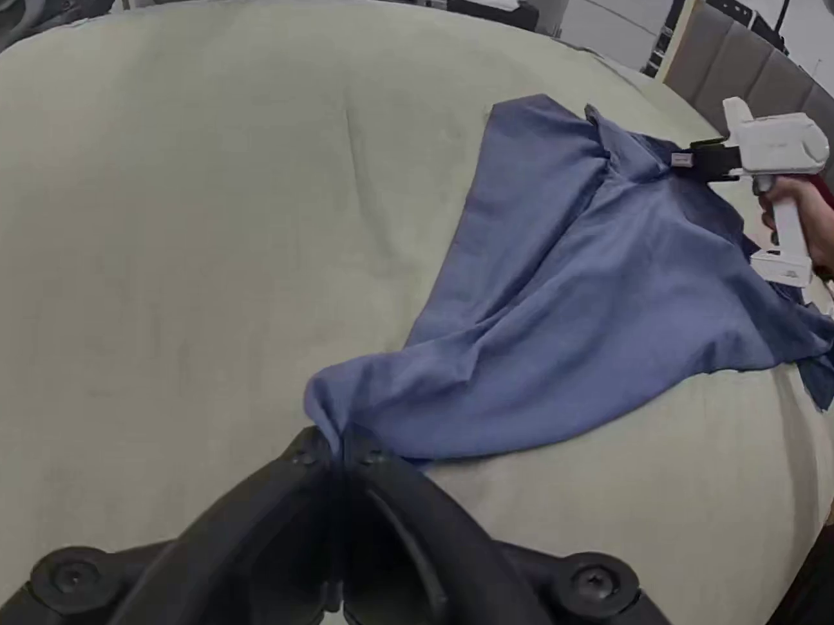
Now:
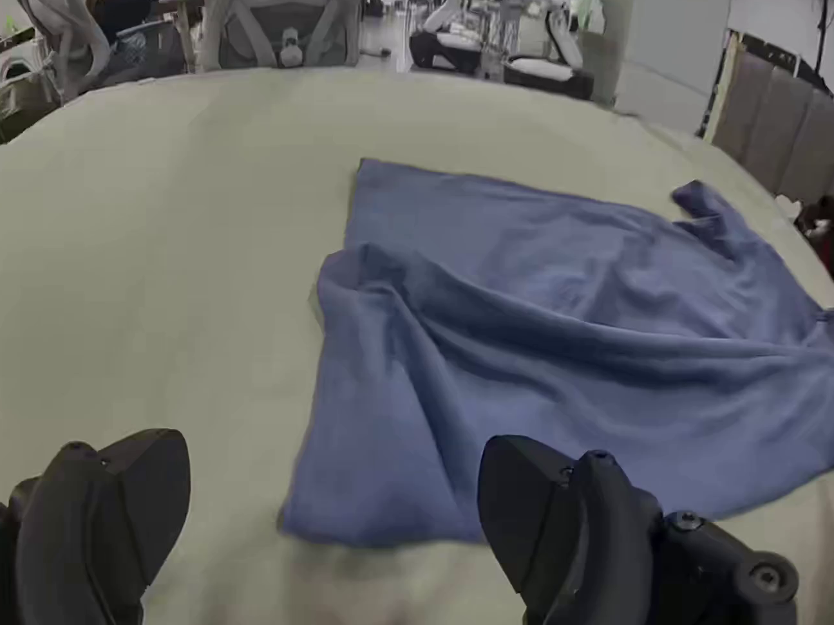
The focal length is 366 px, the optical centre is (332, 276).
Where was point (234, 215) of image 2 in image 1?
[200, 152]
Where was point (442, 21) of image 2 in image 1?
out of view
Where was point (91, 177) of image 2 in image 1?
[35, 129]
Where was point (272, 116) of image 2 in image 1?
[221, 47]
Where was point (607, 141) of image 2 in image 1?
[560, 74]
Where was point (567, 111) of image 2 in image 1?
[518, 42]
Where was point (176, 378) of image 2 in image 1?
[173, 329]
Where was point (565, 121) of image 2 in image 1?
[518, 53]
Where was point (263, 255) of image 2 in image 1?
[240, 191]
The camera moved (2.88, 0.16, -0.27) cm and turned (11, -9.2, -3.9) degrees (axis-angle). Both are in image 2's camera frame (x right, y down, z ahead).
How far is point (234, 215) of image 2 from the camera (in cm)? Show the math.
Same point in image 1: (200, 152)
Lens distortion: too large to triangulate
Depth by eye ≈ 30.2 cm
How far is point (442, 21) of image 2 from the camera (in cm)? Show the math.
Same point in image 1: out of view, so can't triangulate
Depth by eye ≈ 283.4 cm
